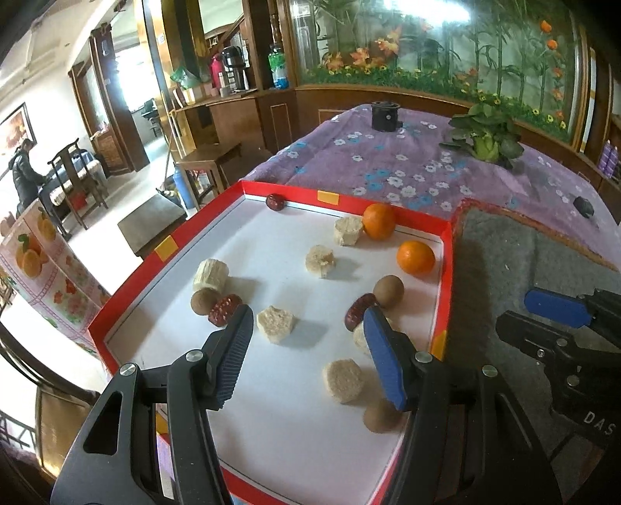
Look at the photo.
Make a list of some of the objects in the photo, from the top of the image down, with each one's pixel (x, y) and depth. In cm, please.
1. pink thermos: [216, 66], 130.2 cm
2. black pot: [384, 114], 43.5 cm
3. green leafy vegetable: [488, 133], 30.8 cm
4. wooden stool: [209, 158], 118.5 cm
5. purple floral tablecloth: [407, 167], 34.2 cm
6. dried red date: [276, 202], 27.1 cm
7. wooden stool: [143, 229], 78.1 cm
8. brown longan: [202, 301], 17.2 cm
9. dried red date: [219, 316], 16.6 cm
10. dried red date: [354, 316], 15.7 cm
11. brown longan: [381, 416], 10.6 cm
12. white tray with red border: [280, 438], 11.4 cm

